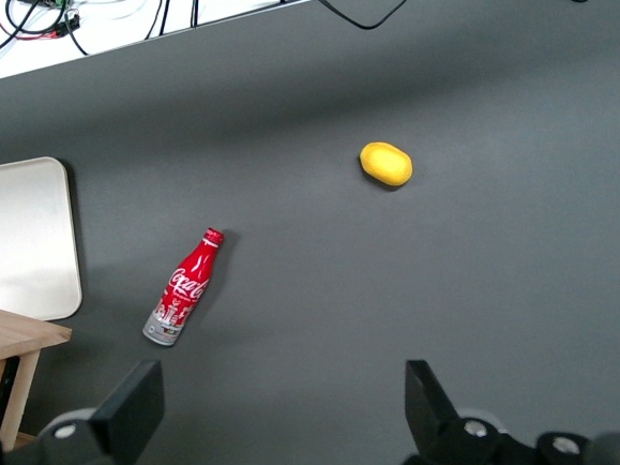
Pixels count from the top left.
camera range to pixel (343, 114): 65.9 cm.
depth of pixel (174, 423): 66.0 cm.
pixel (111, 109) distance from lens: 68.2 cm.
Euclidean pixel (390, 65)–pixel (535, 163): 27.5 cm.
